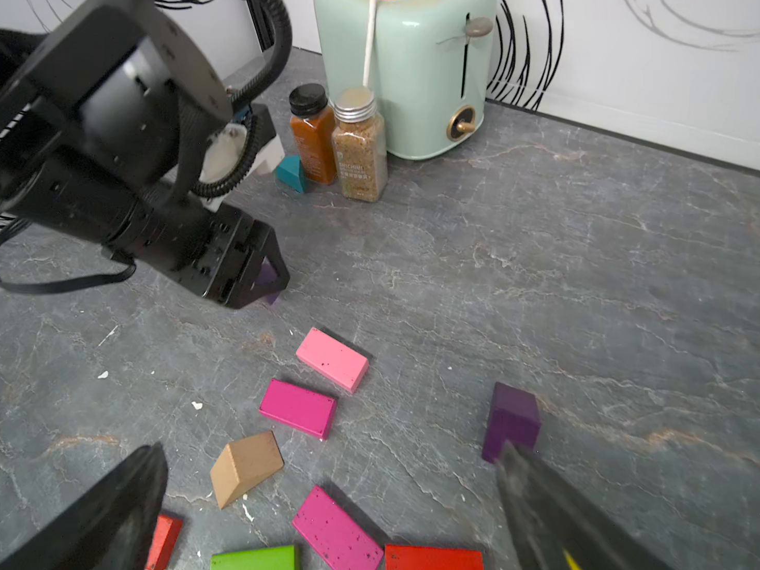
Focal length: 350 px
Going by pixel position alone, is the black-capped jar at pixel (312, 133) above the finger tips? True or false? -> True.
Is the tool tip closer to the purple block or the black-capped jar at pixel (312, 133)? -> The purple block.
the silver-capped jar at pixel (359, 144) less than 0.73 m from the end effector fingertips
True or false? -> True.
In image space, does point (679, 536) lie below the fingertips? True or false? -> True.
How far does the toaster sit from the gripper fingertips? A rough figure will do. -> ~0.35 m.
